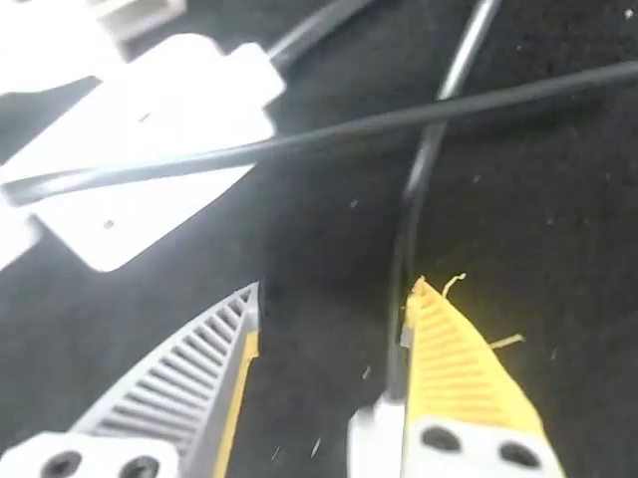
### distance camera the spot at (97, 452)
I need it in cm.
6.9

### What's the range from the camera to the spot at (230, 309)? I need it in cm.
11.2

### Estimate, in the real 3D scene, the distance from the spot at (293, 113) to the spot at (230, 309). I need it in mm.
51

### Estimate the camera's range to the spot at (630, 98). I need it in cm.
11.6

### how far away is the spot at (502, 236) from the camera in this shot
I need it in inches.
5.0

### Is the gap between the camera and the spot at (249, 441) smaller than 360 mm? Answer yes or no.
yes

